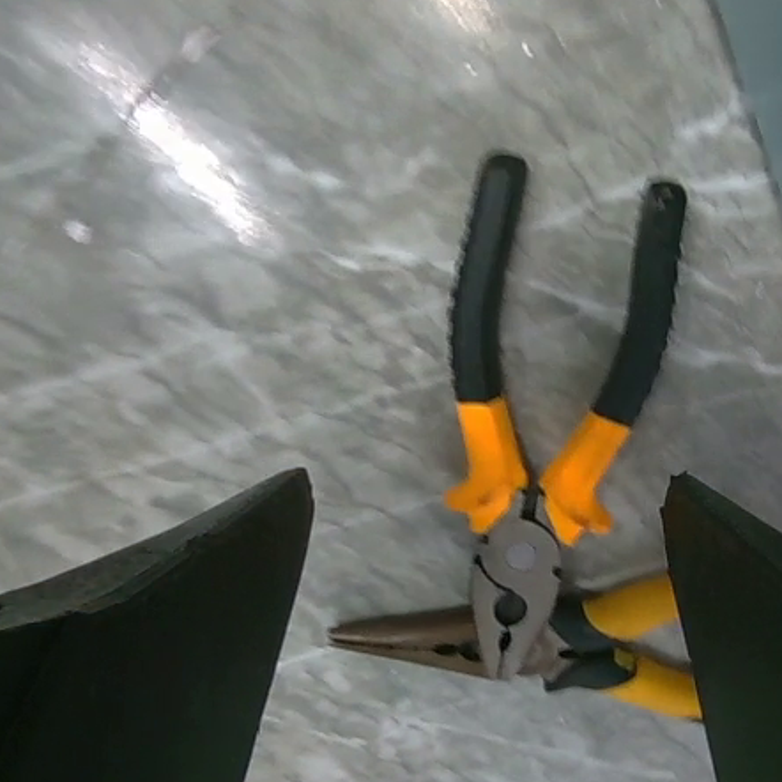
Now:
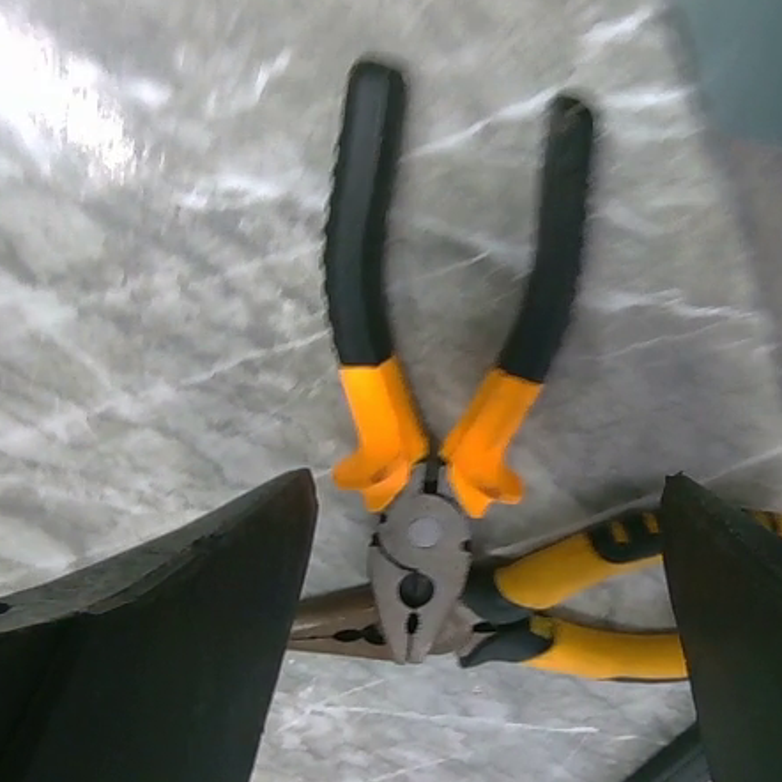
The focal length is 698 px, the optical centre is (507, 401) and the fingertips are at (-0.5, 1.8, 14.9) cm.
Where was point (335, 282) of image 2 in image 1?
[458, 331]
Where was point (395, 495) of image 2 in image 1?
[496, 518]
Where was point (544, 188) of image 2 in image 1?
[636, 256]
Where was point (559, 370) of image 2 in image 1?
[649, 418]
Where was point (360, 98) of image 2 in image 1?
[488, 182]
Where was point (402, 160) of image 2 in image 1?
[520, 233]
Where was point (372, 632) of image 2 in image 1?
[468, 649]
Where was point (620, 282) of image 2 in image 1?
[707, 340]
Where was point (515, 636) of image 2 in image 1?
[599, 664]
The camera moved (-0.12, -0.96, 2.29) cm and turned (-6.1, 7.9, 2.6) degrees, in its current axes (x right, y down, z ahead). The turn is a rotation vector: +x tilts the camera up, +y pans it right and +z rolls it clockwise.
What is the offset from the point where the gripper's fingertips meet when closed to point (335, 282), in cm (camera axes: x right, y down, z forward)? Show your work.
Same point in image 1: (458, 331)
Lens distortion: small
Corrected for the turn = (458, 331) rotated by (6.1, -7.9, -2.6) degrees = (353, 257)
Disparity in y = 257 - 282 = -25 px
Pixels from centre = 257 - 401 = -144 px
Depth = (focal length × move down - pixels from centre × move ahead) / disparity = (698 × (-0.96) - (-144) × 2.29) / (-25) = (-670.08 - (-329.76)) / (-25) = -340.32 / (-25) = 13.6 cm
Right of the camera = (x - centre x) × depth / focal length = (335 - 507) × 13.6 / 698 = -3.4 cm
Down from the camera = (y - centre y) × depth / focal length = (282 - 401) × 13.6 / 698 = -2.3 cm
Offset = (right, down, depth) - fingertips = (-3.4, -2.3, 13.6) - (-0.5, 1.8, 14.9) = (-2.9, -4.1, -1.3) cm
Between the fingers? no
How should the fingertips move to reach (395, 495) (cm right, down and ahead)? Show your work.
Same point in image 1: (496, 518)
Lens distortion: small
Corrected for the turn = (496, 518) rotated by (6.1, -7.9, -2.6) degrees = (403, 446)
Disparity in y = 446 - 495 = -49 px
Pixels from centre = 446 - 401 = 45 px
Depth = (focal length × move down - pixels from centre × move ahead) / disparity = (698 × (-0.96) - 45 × 2.29) / (-49) = (-670.08 - 103.05) / (-49) = -773.13 / (-49) = 15.8 cm
Right of the camera = (x - centre x) × depth / focal length = (395 - 507) × 15.8 / 698 = -2.5 cm
Down from the camera = (y - centre y) × depth / focal length = (495 - 401) × 15.8 / 698 = 2.1 cm
Offset = (right, down, depth) - fingertips = (-2.5, 2.1, 15.8) - (-0.5, 1.8, 14.9) = (-2.0, 0.3, 0.9) cm
Between the fingers? maybe
